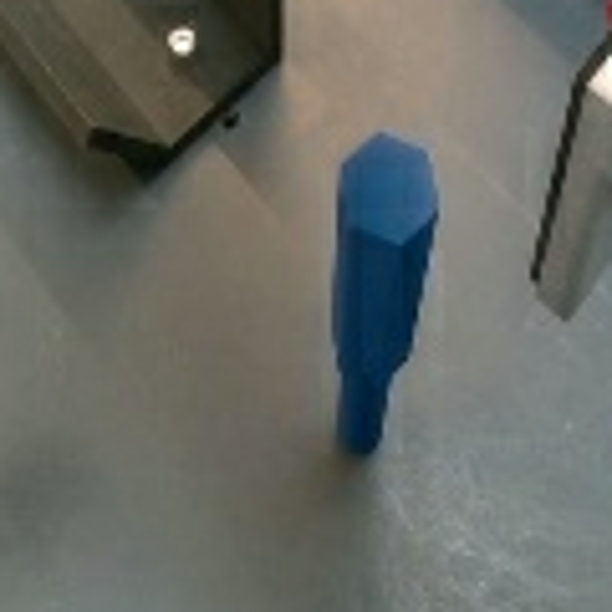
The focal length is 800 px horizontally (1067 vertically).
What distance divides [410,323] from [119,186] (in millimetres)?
137

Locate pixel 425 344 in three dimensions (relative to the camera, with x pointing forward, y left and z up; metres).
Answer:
(0.269, -0.041, -0.010)

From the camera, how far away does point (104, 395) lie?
0.860ft

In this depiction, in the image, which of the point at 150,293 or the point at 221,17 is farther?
the point at 221,17

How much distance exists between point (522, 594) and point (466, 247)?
92mm

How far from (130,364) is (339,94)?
11.2 centimetres

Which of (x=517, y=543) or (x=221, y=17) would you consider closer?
(x=517, y=543)

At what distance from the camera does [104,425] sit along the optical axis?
25.8 centimetres

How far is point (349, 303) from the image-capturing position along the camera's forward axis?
0.620 feet

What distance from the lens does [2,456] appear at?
254mm

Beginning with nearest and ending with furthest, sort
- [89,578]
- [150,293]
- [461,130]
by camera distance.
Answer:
[89,578]
[150,293]
[461,130]

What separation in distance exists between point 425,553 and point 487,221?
9.5cm

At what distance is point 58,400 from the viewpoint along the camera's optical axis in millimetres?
261

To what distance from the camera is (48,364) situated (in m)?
0.266

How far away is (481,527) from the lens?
0.808 ft

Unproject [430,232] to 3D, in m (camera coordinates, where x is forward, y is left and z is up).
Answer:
(0.173, -0.027, 0.012)

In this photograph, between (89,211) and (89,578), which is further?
(89,211)

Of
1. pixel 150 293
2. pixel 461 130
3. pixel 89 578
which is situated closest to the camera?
pixel 89 578

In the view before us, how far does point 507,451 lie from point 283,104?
0.130 meters

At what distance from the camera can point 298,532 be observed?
246 millimetres

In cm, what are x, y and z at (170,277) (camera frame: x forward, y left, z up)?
(27.8, 4.6, 0.8)

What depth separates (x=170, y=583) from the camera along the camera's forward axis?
24.0 centimetres
